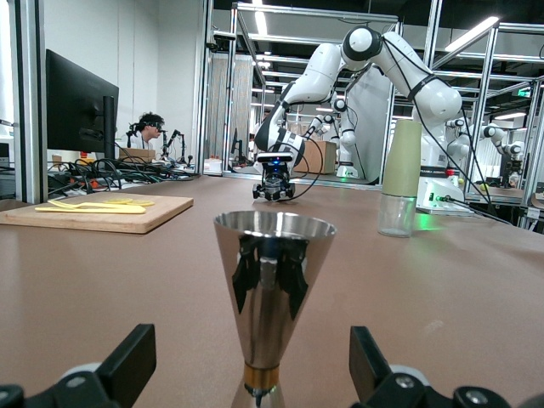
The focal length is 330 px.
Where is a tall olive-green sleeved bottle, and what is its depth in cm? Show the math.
Location: (403, 165)
Endpoints: (384, 175), (418, 180)
Size in the image = sqrt((418 - 384)**2 + (180 - 175)**2) = 34 px
True size ~ 6.5 cm
Depth = focal length * true size / size in the image = 330 * 6.5 / 34 = 63.1 cm
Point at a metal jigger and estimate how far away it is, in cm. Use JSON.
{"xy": [273, 251], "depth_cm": 12.1}
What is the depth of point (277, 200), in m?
1.03
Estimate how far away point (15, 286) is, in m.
0.31
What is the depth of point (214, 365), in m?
0.21
